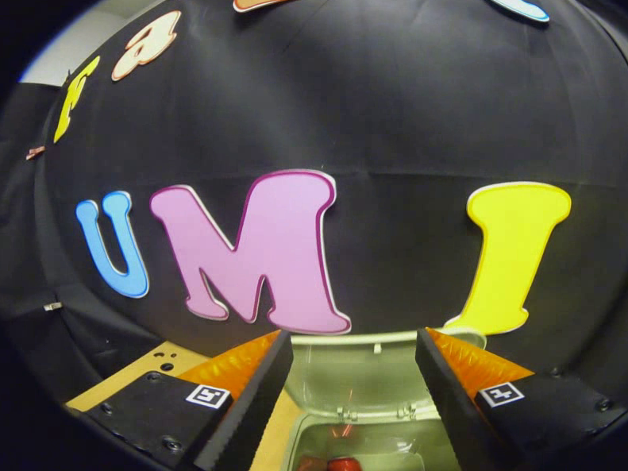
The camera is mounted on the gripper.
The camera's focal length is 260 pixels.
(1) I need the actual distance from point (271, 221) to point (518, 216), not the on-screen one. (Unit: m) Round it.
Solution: 0.33m
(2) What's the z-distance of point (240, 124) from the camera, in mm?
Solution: 312mm
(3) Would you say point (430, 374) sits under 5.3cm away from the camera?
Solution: no
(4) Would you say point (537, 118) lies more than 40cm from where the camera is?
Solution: no
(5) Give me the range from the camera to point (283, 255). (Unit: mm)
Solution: 365mm
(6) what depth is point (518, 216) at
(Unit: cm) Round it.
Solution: 24cm
